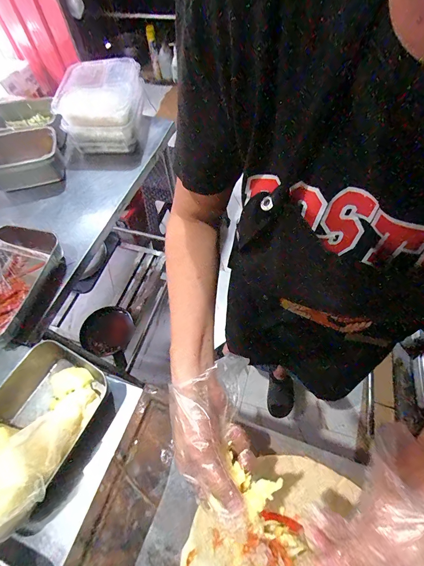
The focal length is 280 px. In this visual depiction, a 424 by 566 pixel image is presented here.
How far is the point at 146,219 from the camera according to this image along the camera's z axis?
1.30 m

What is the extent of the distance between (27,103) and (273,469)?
3.316 feet

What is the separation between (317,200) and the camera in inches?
8.38

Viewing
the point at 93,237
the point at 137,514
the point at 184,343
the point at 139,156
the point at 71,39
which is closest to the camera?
the point at 184,343

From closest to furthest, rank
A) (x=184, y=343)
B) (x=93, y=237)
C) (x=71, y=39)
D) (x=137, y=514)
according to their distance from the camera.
(x=184, y=343)
(x=137, y=514)
(x=93, y=237)
(x=71, y=39)

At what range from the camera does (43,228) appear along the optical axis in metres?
0.61

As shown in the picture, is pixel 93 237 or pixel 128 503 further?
pixel 93 237

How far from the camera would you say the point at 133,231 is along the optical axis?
1.35 meters

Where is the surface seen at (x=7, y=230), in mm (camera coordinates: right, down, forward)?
(-418, -107, 564)

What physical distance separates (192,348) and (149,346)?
1039 mm

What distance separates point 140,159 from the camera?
74.4cm

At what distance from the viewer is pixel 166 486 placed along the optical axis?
1.156ft

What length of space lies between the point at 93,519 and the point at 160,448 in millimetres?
108

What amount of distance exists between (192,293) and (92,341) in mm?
895

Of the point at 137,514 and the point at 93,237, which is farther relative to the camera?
the point at 93,237

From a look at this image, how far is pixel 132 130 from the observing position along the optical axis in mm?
705

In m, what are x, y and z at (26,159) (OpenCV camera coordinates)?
(-0.506, -0.335, 0.752)

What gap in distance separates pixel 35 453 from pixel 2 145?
73.1 centimetres

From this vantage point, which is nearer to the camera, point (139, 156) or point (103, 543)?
point (103, 543)

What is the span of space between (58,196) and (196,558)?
0.74 metres

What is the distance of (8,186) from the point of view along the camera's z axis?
0.67m

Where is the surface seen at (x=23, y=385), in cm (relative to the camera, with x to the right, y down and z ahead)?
(-30.1, 16.2, 43.9)

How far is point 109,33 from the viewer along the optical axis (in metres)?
1.94
